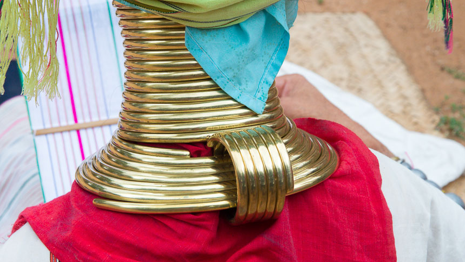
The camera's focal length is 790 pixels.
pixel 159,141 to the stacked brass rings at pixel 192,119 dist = 3 cm
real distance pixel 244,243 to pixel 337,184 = 9 cm
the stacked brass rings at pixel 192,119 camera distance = 63 cm
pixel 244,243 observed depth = 64 cm
